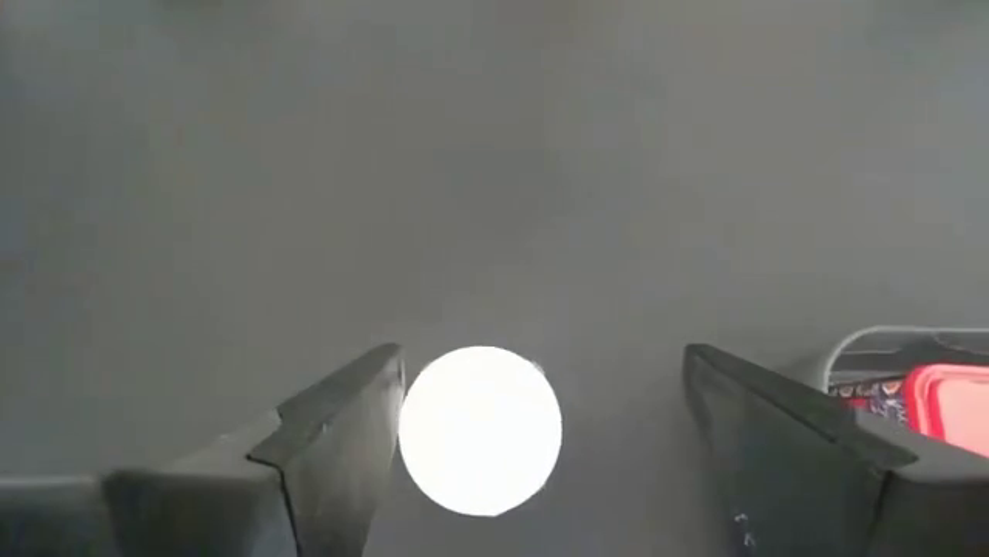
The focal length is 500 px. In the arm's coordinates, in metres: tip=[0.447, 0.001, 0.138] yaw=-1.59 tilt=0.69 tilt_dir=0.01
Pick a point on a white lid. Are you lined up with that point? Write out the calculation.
White lid: at (481, 429)
Where the gripper would land if lowered straight down: (537, 384)
Gap right in the picture ~ -0.015 m
Gap up in the picture ~ -0.012 m
Picture right, in the arm's axes = (cos(yaw), sin(yaw)) = (cos(-1.59), sin(-1.59)) = (-0.019, -1.000)
Picture up, in the arm's axes = (-sin(yaw), cos(yaw)) = (1.000, -0.019)
Move = gap right * picture right + gap up * picture up = -0.015 * (-0.019, -1.000) + (-0.012) * (1.000, -0.019) = (-0.012, 0.015) m
Goal = tip + move = (0.447, 0.001) + (-0.012, 0.015) = (0.435, 0.016) m
Distance to move = sqrt((-0.012)**2 + 0.015**2) = 0.019 m
Lined up (within 0.02 m)? 0.019 < 0.02, so yes
